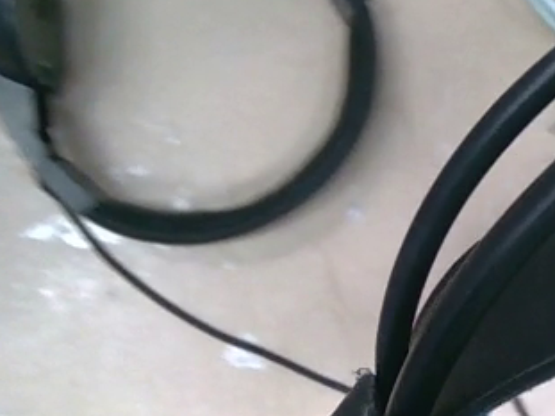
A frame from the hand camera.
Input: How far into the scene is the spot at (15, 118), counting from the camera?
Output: The spot at (15, 118) sits about 0.345 meters away.
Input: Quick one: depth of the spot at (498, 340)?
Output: Close to 0.100 meters.
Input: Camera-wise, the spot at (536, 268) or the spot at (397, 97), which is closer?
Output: the spot at (536, 268)
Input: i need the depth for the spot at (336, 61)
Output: Approximately 0.383 meters.
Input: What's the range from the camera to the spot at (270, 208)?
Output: That's 0.352 meters.
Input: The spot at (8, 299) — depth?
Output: That's 0.385 meters.
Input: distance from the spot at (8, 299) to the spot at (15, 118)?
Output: About 0.089 meters apart.
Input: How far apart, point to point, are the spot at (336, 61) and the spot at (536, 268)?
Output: They're about 0.293 meters apart.
